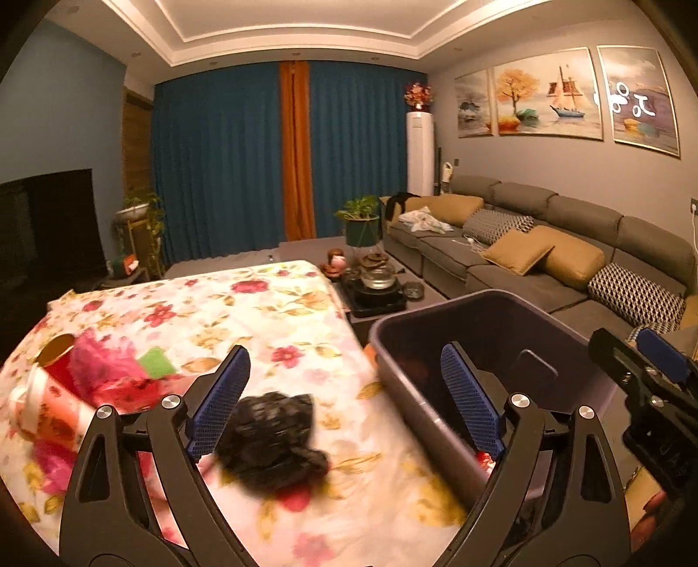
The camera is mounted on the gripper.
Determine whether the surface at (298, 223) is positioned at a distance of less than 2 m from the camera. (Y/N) N
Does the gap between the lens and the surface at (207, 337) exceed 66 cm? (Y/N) N
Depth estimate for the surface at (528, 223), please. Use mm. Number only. 1662
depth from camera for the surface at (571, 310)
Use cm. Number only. 96.3
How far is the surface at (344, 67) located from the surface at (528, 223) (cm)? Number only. 287.4
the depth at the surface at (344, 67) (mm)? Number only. 2648
